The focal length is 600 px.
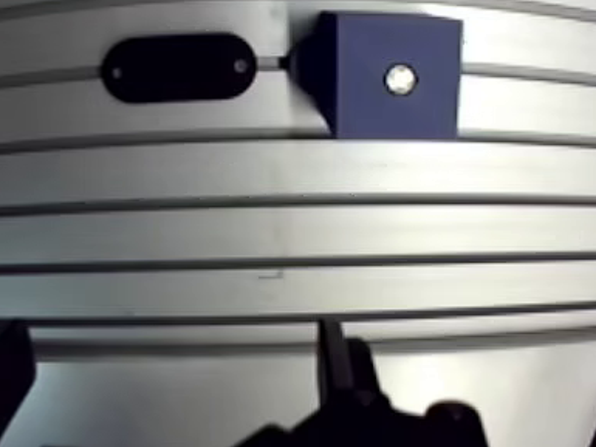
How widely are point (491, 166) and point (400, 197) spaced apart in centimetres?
7.4

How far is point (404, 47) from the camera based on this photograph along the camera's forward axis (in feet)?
1.068

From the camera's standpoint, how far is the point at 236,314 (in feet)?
1.522

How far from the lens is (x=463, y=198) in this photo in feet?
1.459

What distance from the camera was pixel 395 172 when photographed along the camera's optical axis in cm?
42.9

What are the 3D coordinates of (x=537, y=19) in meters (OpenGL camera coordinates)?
(0.174, 0.150, -0.389)

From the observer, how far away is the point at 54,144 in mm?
407

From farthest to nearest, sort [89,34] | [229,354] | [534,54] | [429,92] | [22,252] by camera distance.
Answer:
[229,354] > [22,252] > [534,54] > [89,34] > [429,92]

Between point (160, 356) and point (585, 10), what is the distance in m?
0.434

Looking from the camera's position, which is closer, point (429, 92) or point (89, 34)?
point (429, 92)

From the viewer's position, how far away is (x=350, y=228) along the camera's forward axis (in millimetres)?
444

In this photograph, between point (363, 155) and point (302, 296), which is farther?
point (302, 296)

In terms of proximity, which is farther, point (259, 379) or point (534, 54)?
point (259, 379)

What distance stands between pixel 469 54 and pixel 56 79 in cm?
29.2

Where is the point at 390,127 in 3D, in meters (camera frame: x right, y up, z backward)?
(0.054, 0.057, -0.343)

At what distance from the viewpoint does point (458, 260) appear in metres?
0.464

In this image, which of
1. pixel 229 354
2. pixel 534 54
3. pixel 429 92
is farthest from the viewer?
pixel 229 354

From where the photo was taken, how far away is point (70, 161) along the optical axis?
1.333 ft

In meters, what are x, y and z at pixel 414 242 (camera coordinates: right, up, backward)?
(0.089, -0.014, -0.451)

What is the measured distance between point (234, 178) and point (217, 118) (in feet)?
0.150

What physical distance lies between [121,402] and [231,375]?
0.330ft

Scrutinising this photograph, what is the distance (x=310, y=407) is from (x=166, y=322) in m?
0.144

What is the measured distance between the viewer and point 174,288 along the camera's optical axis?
452 mm
